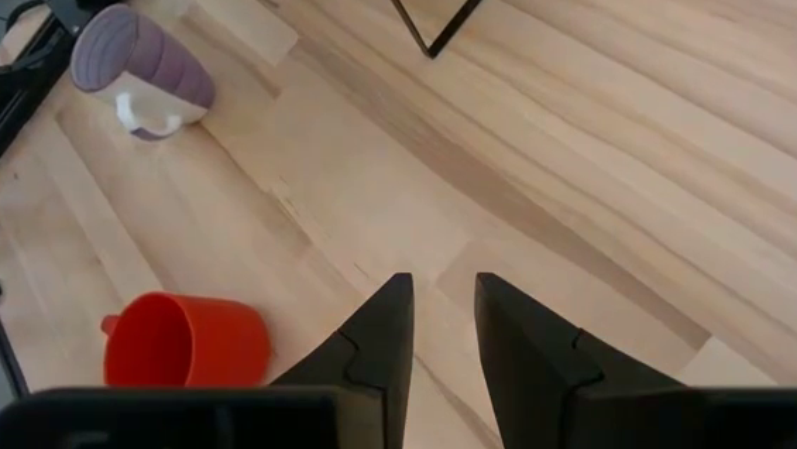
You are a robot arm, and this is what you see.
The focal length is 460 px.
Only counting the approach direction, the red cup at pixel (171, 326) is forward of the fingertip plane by 8.3 inches.
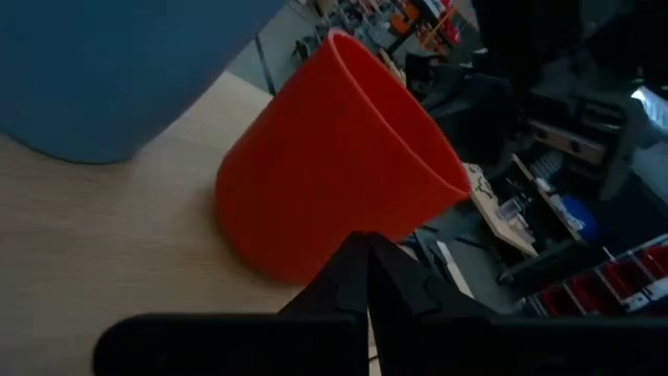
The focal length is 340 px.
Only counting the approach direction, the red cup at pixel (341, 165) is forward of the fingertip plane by 0.9 inches.
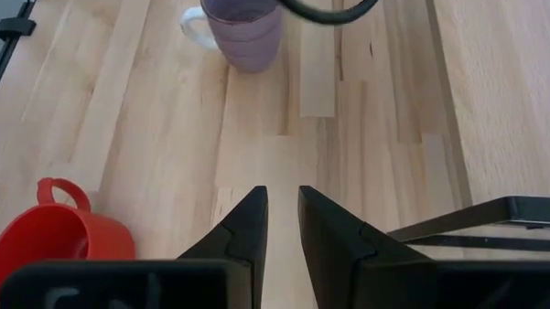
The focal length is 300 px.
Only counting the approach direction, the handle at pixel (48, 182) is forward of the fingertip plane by 5.7 inches.
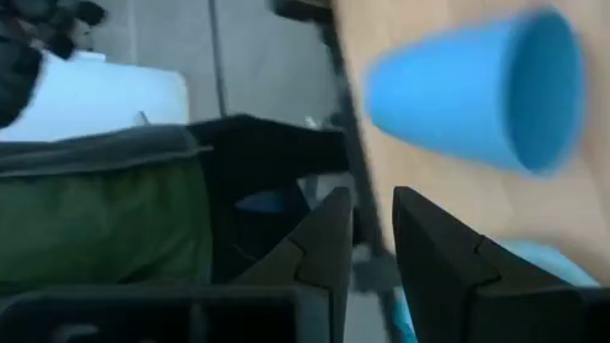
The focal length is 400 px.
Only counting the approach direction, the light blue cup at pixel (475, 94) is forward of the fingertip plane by 2.7 inches.
